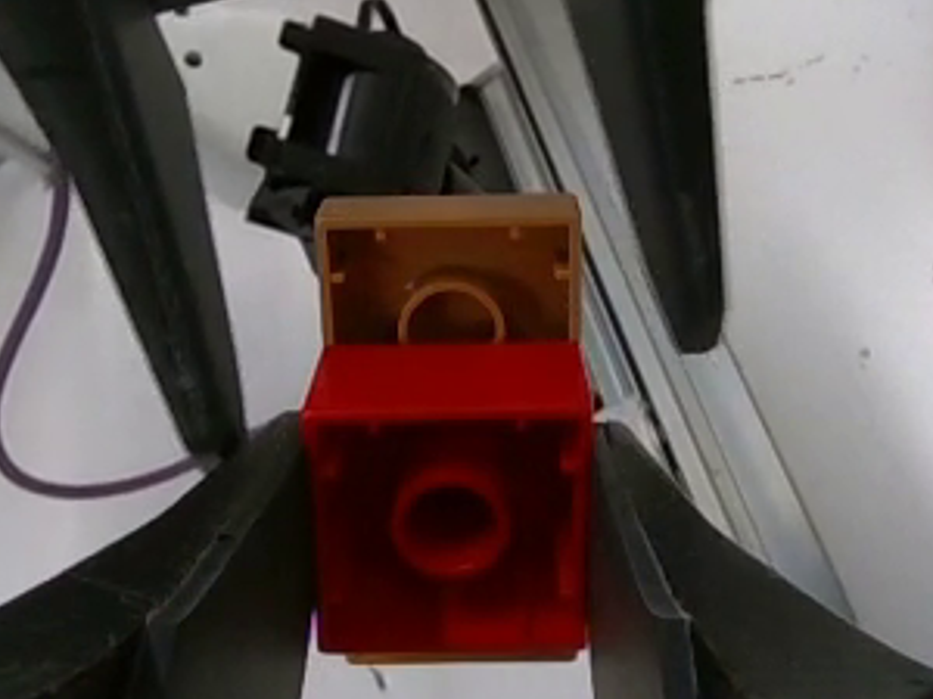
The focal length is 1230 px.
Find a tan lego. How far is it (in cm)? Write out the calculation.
Location: (415, 265)
Edge pixels: (322, 271), (580, 266)
Apparent size = √((580 - 322)² + (271 - 266)²) = 258 px
Physical size ≈ 3.2 cm
Distance = focal length × physical size / apparent size = 1230 × 3.2 / 258 = 15.3 cm
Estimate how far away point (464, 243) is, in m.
0.15
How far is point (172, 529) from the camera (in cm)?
10.3
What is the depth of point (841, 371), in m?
0.46
